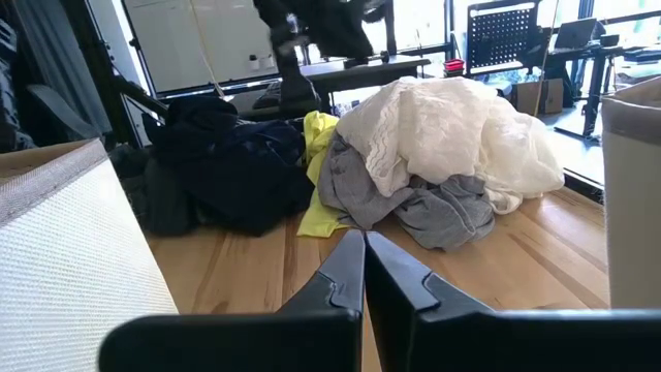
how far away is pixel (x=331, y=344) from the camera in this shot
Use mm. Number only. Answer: 36
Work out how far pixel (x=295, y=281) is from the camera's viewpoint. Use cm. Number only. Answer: 37.0
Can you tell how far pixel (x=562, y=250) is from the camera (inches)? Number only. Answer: 13.9
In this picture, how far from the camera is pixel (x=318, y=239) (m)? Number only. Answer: 0.442
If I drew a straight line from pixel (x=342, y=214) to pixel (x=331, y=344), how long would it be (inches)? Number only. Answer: 17.9
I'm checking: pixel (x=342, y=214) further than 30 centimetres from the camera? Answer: yep
